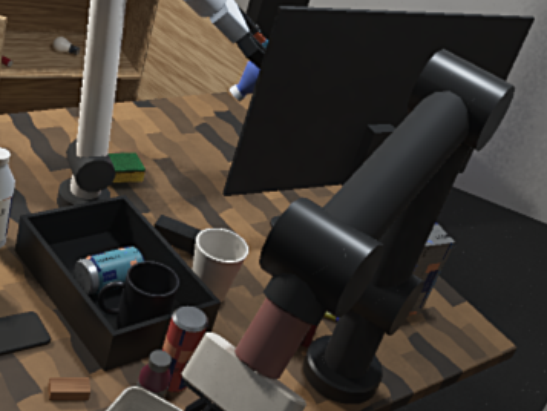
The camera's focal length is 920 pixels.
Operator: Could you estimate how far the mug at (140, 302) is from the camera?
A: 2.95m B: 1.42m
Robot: B: 1.42m
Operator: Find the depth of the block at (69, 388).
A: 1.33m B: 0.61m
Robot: A: 1.33m
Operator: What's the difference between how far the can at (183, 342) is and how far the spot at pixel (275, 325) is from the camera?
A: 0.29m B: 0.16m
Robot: A: 0.29m
